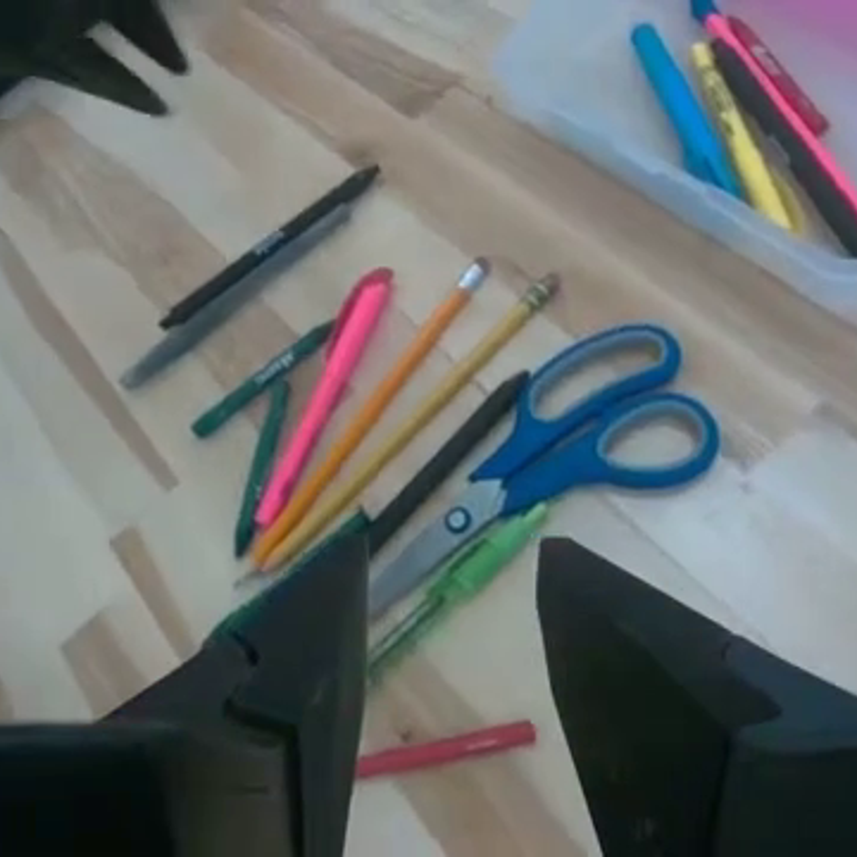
Out of the blue pen at pixel 708,165 and the scissors at pixel 551,460, which is farther from where the gripper's fingertips are? blue pen
I'm trying to figure out which is farther from the gripper's fingertips, the green pen at pixel 491,551 or the black pen at pixel 360,179. Which is it? black pen
